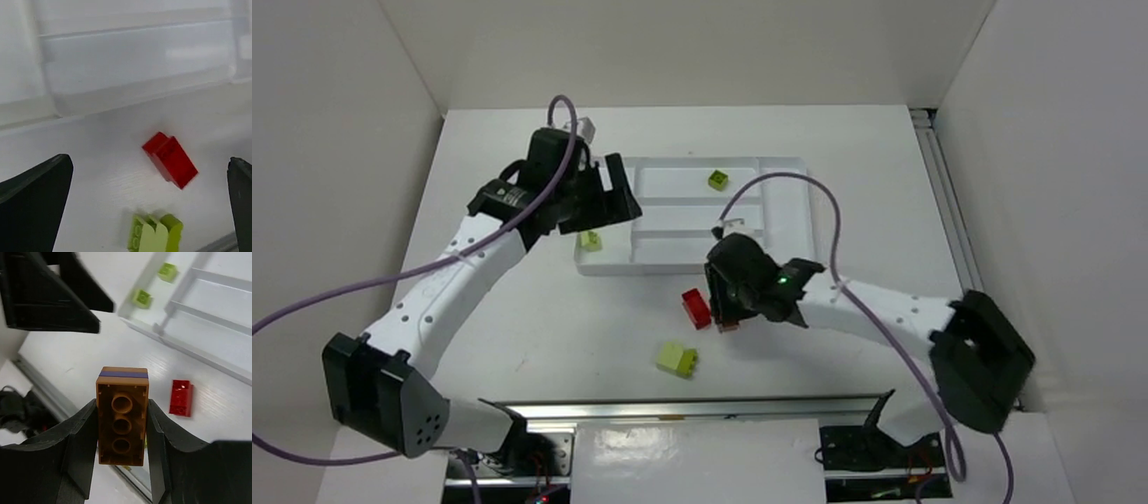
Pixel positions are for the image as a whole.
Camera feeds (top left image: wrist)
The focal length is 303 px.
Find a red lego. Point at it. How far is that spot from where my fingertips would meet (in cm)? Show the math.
Where the fingertips would meet: at (145, 162), depth ≈ 14.9 cm
Red lego: at (170, 160), depth ≈ 35.8 cm
Ahead = object depth - fingertip depth = 35.8 - 14.9 = 20.9 cm
Right of the fingertips ≈ 2.0 cm
Down from the fingertips ≈ 2.1 cm
Total distance = √(ahead² + right² + down²) = √(20.9² + 2.0² + 2.1²) = 21.1 cm
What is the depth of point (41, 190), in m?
0.112
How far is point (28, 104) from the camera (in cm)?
30.8
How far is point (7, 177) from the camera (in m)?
0.309
